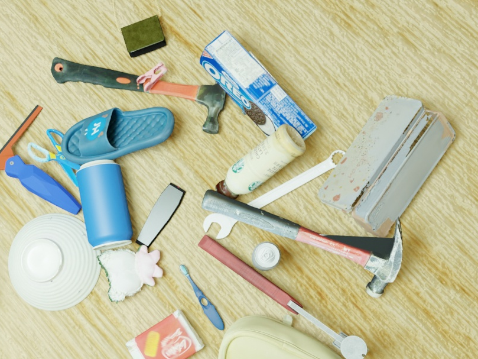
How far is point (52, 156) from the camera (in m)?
0.964
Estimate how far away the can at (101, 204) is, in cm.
94.2
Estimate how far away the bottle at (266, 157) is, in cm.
89.1
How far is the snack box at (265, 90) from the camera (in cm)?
91.8
